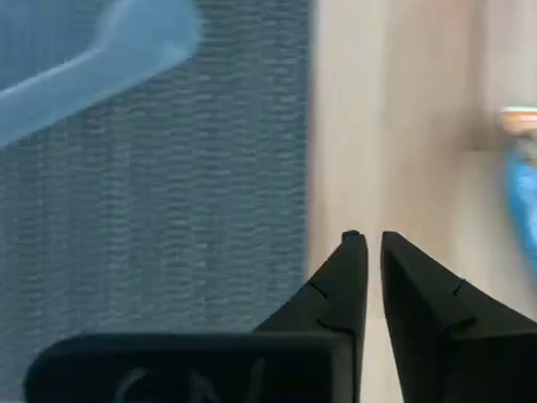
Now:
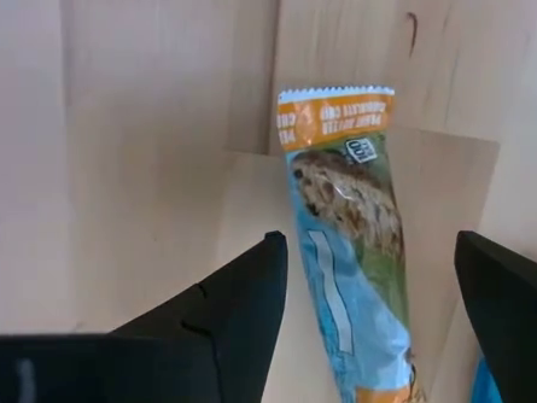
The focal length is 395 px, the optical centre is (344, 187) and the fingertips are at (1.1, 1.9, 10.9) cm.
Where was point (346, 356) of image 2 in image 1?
out of view
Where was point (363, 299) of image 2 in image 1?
out of view
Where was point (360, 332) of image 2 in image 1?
out of view
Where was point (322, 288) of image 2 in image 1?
[529, 212]
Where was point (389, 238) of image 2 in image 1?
out of view
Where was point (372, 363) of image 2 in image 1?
out of view
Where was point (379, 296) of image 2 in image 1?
out of view
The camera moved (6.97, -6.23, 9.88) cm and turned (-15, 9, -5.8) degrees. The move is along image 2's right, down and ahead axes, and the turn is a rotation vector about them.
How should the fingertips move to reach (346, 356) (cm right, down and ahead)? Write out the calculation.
Match in image 1: out of view, so can't triangulate
Depth by eye ≈ 11.9 cm
Right of the camera = (x − centre x) × depth ÷ focal length = (346 − 344) × 11.9 ÷ 395 = 0.1 cm
Down from the camera = (y − centre y) × depth ÷ focal length = (356 − 187) × 11.9 ÷ 395 = 5.1 cm
From the fingertips = (right, down, depth) − fingertips = (0.1, 5.1, 11.9) − (1.1, 1.9, 10.9) = (-1.0, 3.2, 1.0) cm
Between the fingers? no
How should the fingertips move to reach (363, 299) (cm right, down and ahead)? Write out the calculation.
Match in image 1: out of view, so can't triangulate
Depth by eye ≈ 10.7 cm
Right of the camera = (x − centre x) × depth ÷ focal length = (363 − 344) × 10.7 ÷ 395 = 0.5 cm
Down from the camera = (y − centre y) × depth ÷ focal length = (299 − 187) × 10.7 ÷ 395 = 3.0 cm
From the fingertips = (right, down, depth) − fingertips = (0.5, 3.0, 10.7) − (1.1, 1.9, 10.9) = (-0.6, 1.1, -0.2) cm
Between the fingers? maybe
